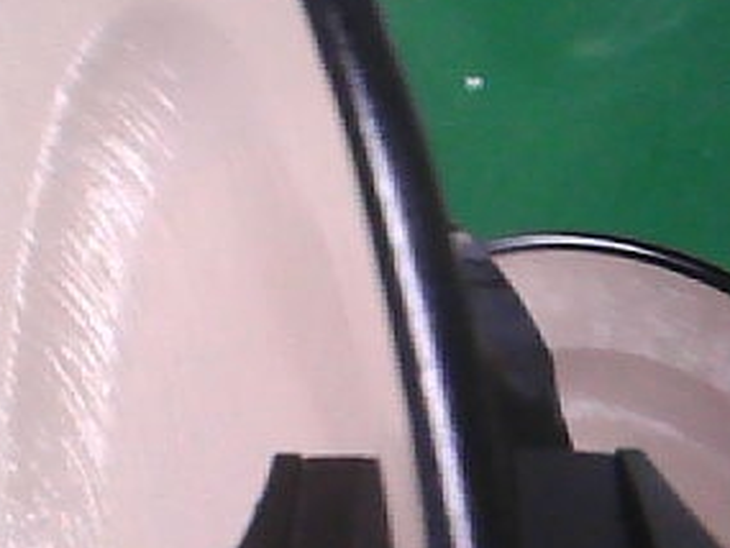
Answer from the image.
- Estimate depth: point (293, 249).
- From the viewpoint of this photo, point (293, 249) is 0.166 m away.
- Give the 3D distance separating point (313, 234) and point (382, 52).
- Taking depth into account, point (313, 234) and point (382, 52) are 0.050 m apart.
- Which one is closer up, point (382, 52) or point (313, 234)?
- Comparing how far point (382, 52) and point (313, 234) are from the camera, the nearer is point (382, 52).
